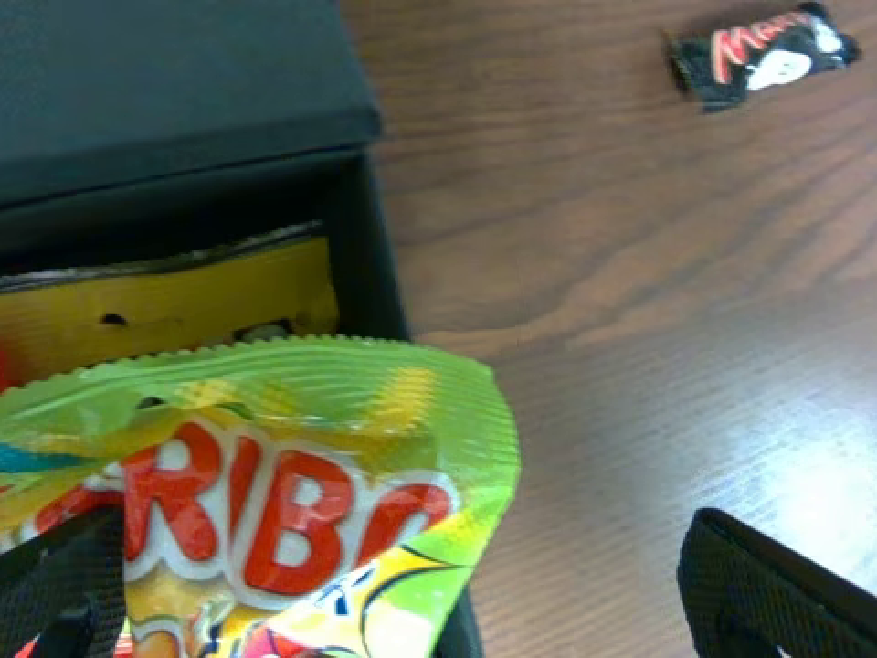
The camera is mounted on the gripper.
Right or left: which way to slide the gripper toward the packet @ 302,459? Left
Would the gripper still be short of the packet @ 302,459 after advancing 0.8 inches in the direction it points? No
